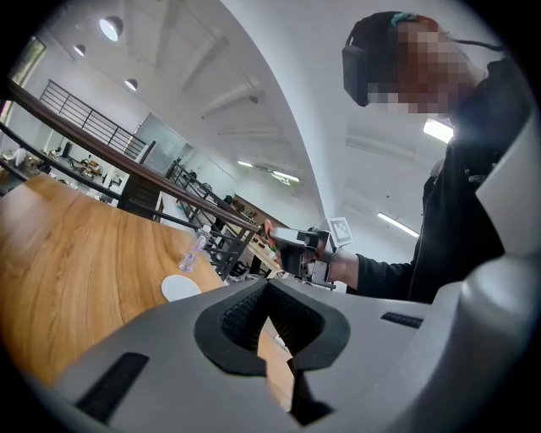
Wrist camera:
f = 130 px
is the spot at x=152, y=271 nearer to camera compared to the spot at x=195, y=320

nope

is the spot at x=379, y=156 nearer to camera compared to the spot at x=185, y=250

nope

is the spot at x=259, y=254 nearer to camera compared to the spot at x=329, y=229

nope

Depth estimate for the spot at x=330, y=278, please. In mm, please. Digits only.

270

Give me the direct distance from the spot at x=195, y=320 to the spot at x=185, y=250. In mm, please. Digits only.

635

